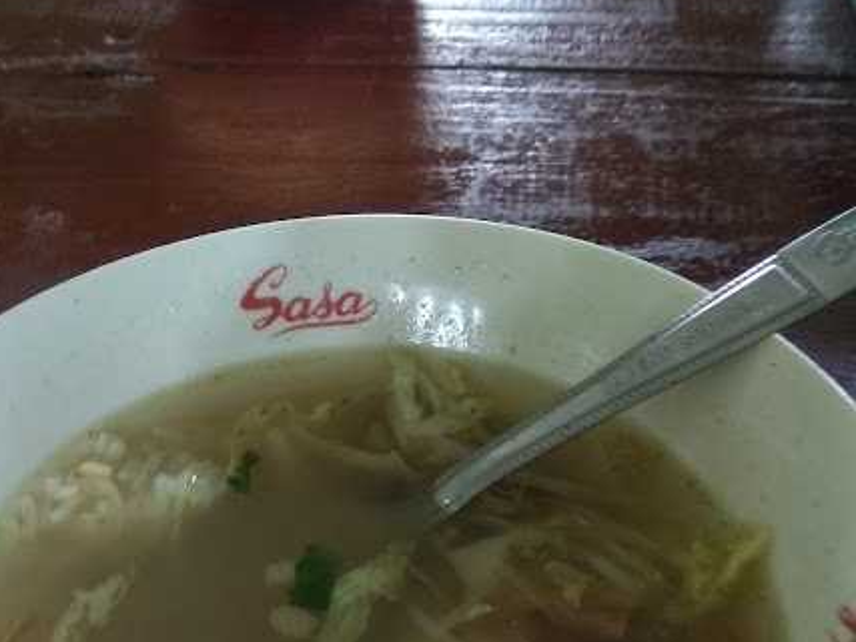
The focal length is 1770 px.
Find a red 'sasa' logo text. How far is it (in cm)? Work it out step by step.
Pixel: (301, 305)
Edge pixels: (241, 299), (375, 311)
Apparent span = sqrt((375 - 241)**2 + (311 - 299)**2) = 135 px
Real span ~ 3.1 cm
Depth = focal length * real span / apparent span = 1770 * 3.1 / 135 = 40.6 cm
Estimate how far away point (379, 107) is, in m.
0.486
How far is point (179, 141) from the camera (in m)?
0.481
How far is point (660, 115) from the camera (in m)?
0.476
